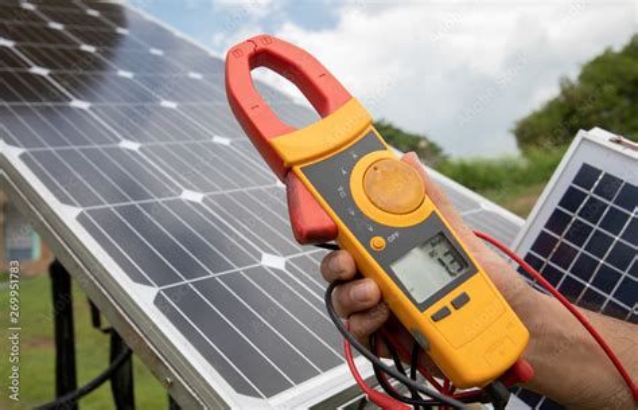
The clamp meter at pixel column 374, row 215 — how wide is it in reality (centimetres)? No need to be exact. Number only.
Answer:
8
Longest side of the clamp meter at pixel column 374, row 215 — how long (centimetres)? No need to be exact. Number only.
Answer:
24
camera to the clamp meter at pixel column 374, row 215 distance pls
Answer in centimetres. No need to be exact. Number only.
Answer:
56
